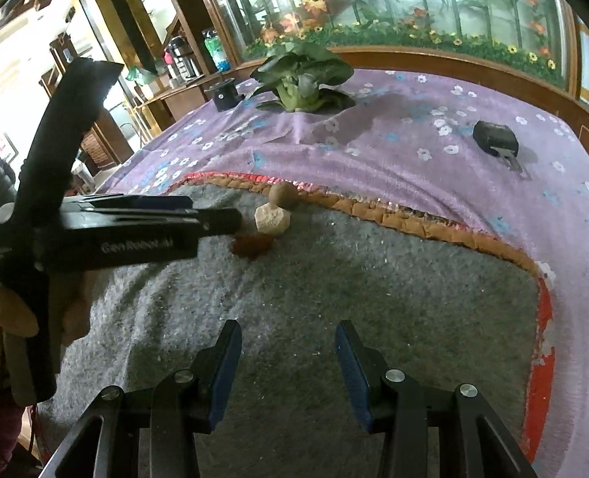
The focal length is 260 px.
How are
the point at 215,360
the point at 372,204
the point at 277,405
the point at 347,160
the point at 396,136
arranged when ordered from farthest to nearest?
the point at 396,136 > the point at 347,160 > the point at 372,204 > the point at 277,405 > the point at 215,360

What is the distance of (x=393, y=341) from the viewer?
0.123 meters

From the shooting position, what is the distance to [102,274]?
0.223 meters

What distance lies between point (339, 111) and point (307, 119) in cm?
7.0

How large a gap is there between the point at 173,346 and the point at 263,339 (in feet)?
0.219

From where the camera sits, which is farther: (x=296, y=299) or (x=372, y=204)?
(x=372, y=204)

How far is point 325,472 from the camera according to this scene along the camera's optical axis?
0.276 ft

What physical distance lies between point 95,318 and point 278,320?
186 mm

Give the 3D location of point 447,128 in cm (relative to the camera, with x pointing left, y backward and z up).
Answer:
(-19.2, -25.9, 14.4)

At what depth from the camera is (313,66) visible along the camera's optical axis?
0.297 m

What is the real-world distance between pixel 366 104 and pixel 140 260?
14.46 inches

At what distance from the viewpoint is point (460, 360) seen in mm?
103

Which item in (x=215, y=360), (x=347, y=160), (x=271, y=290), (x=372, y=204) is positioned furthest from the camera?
(x=347, y=160)

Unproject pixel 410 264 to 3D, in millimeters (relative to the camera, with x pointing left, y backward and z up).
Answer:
(-73, -149, -15)

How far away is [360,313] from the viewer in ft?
0.454

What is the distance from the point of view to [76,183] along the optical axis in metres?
2.359

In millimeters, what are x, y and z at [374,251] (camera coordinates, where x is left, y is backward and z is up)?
(-53, -162, -8)

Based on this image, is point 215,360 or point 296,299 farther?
point 296,299

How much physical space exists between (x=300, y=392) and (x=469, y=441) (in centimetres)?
9.4

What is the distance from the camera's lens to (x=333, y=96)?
350mm

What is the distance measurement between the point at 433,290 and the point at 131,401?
15.8cm

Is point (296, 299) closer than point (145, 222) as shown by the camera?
No

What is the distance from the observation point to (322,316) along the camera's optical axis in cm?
14.3
